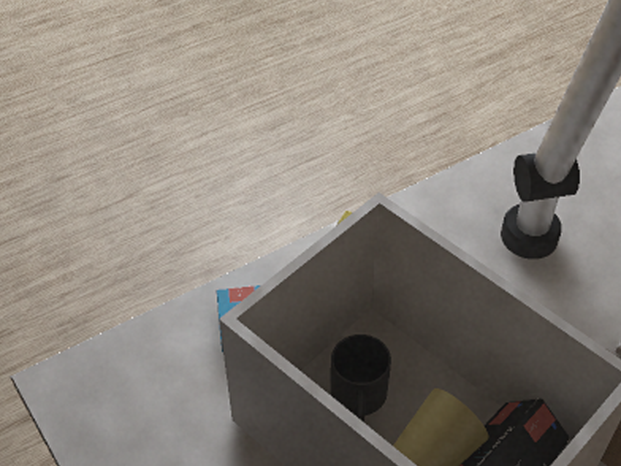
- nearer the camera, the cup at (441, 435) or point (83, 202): The cup at (441, 435).
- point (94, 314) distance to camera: 6.9ft.
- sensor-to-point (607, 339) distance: 4.2ft.
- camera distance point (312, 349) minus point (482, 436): 0.5ft.
